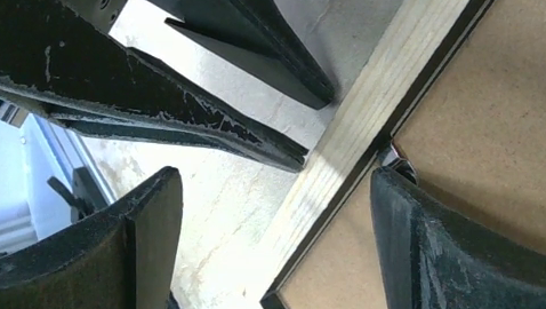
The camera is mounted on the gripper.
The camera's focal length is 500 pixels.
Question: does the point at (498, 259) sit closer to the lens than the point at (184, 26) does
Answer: Yes

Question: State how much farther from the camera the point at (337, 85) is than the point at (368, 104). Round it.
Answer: ~0.04 meters

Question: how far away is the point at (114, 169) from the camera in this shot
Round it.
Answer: ~0.39 meters

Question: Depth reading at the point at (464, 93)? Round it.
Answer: ~0.12 meters

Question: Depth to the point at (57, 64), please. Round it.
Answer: ~0.10 meters

